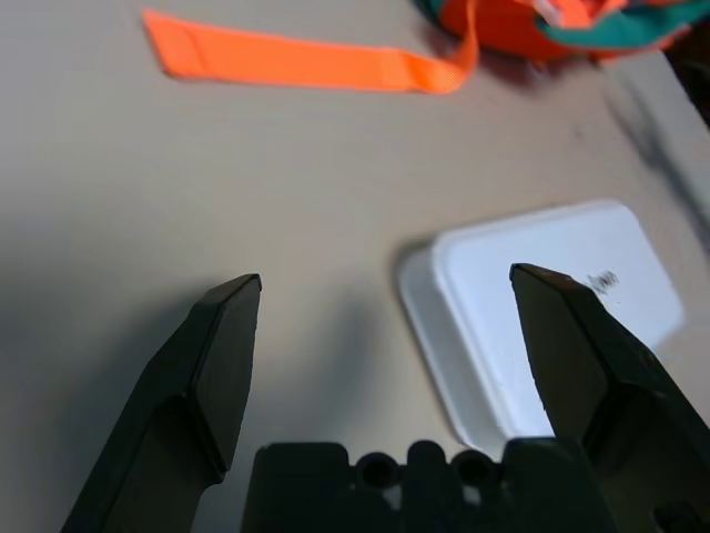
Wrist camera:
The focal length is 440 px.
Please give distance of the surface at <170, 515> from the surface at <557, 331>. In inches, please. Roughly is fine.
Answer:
My estimate is 3 inches.
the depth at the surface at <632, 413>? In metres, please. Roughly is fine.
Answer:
Roughly 0.07 metres.
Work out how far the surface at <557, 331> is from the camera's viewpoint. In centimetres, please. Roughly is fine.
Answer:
Its depth is about 10 centimetres.
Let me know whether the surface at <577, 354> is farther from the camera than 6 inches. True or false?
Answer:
false
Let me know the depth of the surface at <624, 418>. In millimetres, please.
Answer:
The depth is 75 millimetres.
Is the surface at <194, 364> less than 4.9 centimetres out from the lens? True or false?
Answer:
false
